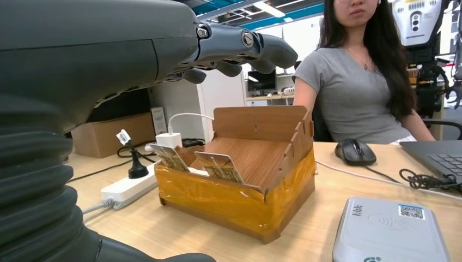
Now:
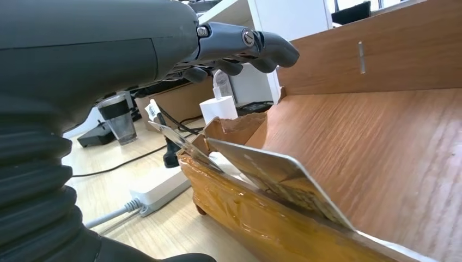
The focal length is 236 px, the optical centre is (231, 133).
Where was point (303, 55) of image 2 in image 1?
[227, 116]
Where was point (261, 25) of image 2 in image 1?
[202, 89]
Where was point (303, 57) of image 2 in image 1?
[227, 117]
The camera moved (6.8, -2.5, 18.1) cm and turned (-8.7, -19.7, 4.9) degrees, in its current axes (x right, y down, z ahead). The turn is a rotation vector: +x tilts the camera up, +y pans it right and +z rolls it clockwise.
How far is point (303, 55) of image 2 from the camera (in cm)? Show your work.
In image 1: (227, 116)
Lens distortion: small
Corrected for the turn = (227, 116) rotated by (8.7, 19.7, -4.9) degrees = (309, 74)
Shift in y = 74 - 55 = 19 px
Pixels from centre = 74 - 133 = -59 px
Depth = (focal length * move down - pixels from centre * move ahead) / shift = (236 * (-2.5) - (-59) * 18.1) / 19 = (-590 - (-1067.9)) / 19 = 477.9 / 19 = 25.2 cm
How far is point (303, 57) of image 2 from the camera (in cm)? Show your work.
In image 1: (227, 117)
Lens distortion: small
Corrected for the turn = (227, 117) rotated by (8.7, 19.7, -4.9) degrees = (309, 75)
Shift in y = 75 - 57 = 18 px
Pixels from centre = 75 - 133 = -58 px
Depth = (focal length * move down - pixels from centre * move ahead) / shift = (236 * (-2.5) - (-58) * 18.1) / 18 = (-590 - (-1049.8)) / 18 = 459.8 / 18 = 25.5 cm
